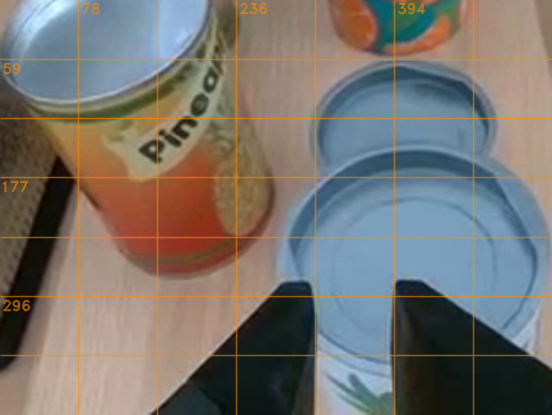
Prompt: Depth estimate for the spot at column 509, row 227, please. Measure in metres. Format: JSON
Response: {"result_m": 0.195}

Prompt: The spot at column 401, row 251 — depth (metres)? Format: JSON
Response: {"result_m": 0.197}

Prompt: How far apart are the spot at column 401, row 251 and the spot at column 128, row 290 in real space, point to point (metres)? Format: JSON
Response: {"result_m": 0.136}

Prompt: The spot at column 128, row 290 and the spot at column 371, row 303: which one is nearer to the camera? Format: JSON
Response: {"result": "spot at column 371, row 303"}

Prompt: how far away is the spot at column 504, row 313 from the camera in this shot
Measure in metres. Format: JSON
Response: {"result_m": 0.182}

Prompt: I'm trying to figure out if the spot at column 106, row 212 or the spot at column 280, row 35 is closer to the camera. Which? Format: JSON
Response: {"result": "spot at column 106, row 212"}

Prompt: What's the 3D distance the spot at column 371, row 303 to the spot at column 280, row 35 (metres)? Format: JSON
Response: {"result_m": 0.207}

